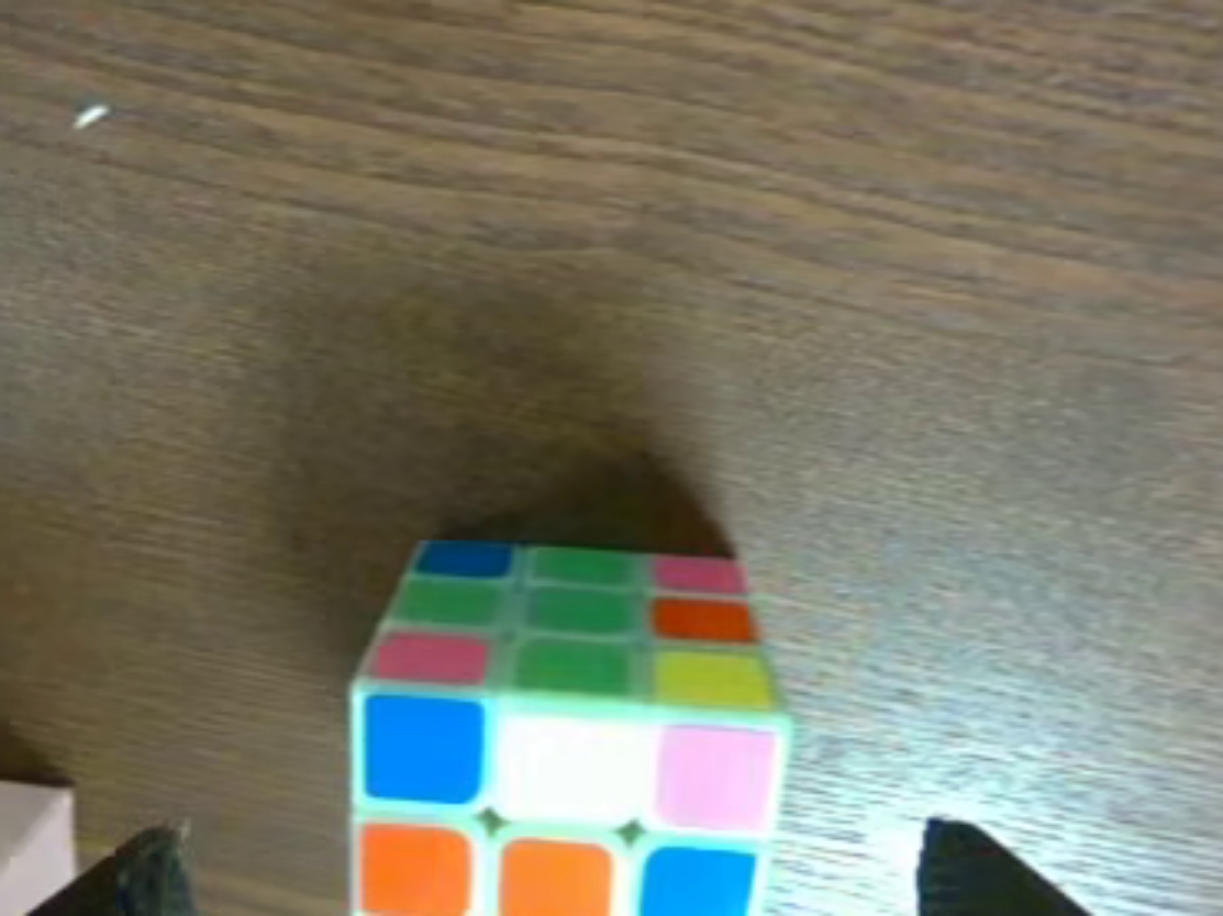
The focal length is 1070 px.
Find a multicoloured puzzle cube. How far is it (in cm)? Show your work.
Position in the image: (571, 719)
Edge pixels: (354, 783), (775, 811)
Apparent size = √((775 - 354)² + (811 - 783)²) = 422 px
Actual size ≈ 5.4 cm
Depth = focal length · actual size / apparent size = 1070 · 5.4 / 422 = 13.7 cm
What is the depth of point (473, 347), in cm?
17.8
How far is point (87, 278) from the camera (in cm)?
18.0
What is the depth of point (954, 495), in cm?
18.0
